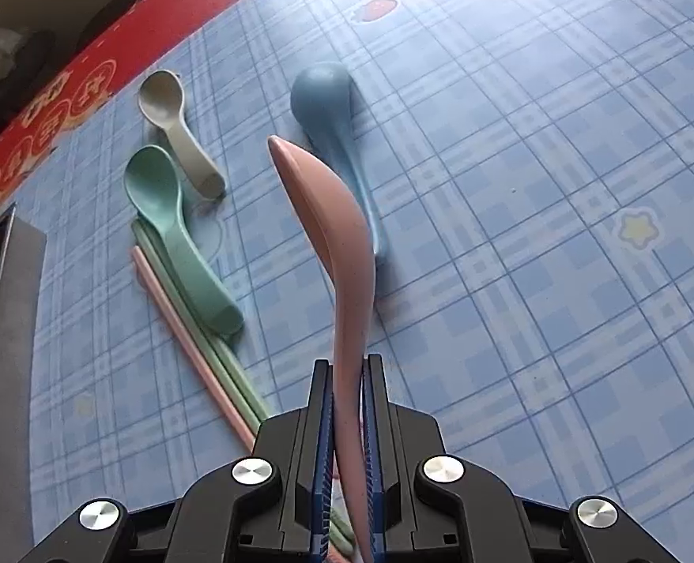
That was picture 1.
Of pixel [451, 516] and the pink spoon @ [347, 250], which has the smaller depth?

pixel [451, 516]

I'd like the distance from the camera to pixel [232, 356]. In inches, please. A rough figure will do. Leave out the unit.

8

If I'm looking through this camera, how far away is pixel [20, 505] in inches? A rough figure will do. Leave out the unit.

9

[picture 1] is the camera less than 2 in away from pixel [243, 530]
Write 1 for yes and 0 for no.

0

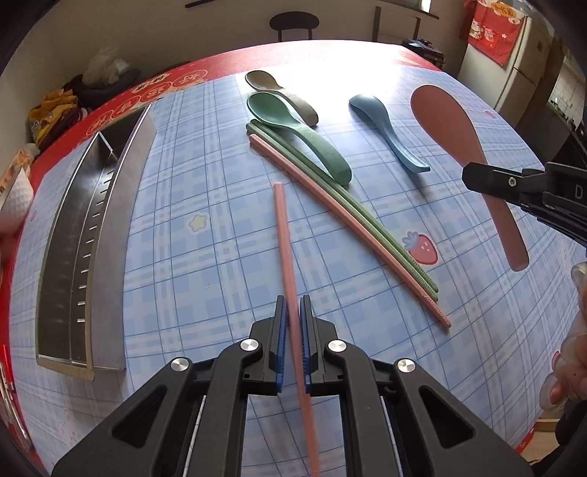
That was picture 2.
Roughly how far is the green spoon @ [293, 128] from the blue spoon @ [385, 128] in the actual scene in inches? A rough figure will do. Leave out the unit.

4

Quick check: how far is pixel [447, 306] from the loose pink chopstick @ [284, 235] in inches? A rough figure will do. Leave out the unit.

5

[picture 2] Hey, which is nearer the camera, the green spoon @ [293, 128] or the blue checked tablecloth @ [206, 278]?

blue checked tablecloth

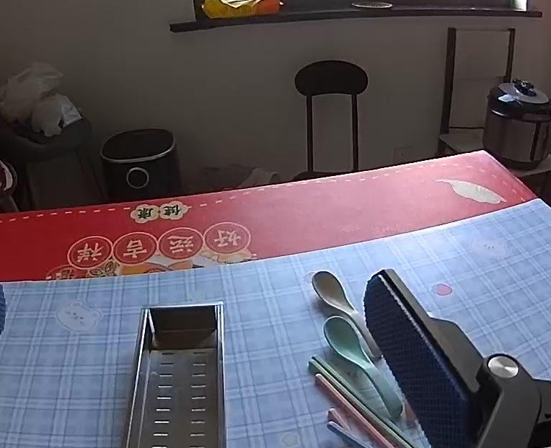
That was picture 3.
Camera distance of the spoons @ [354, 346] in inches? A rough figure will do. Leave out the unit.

20

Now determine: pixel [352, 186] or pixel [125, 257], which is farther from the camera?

pixel [352, 186]

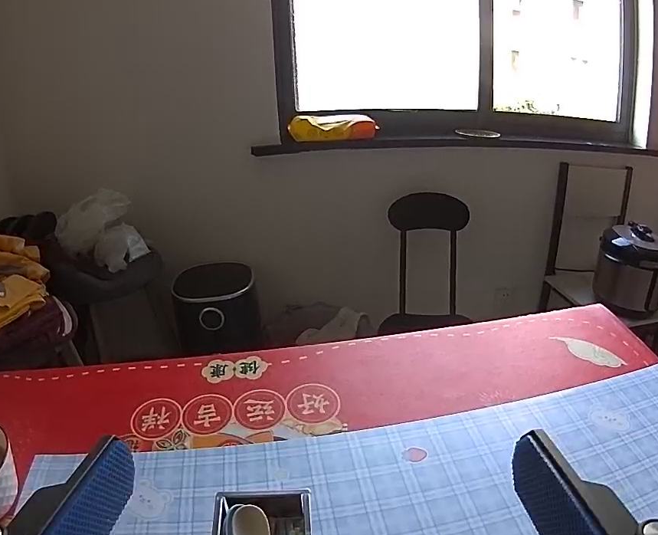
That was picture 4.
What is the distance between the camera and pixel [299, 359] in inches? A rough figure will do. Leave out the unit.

28

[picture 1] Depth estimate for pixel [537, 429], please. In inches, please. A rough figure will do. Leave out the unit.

6

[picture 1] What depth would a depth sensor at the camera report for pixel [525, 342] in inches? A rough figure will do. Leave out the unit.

6

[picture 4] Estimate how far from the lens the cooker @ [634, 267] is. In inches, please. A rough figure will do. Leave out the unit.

49

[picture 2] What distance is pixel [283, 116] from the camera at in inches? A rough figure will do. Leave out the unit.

8

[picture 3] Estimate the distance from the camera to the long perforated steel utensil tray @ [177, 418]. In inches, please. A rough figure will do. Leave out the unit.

17

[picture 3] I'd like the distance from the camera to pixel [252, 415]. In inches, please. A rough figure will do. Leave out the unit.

17

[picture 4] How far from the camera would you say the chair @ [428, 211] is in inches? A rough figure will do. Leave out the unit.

54

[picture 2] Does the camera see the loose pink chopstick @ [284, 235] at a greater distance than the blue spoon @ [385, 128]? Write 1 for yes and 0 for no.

0

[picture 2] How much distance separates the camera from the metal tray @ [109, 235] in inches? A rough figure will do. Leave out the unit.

5

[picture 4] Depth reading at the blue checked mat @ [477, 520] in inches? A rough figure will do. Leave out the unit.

17

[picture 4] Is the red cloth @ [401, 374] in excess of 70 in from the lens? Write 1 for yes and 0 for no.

0

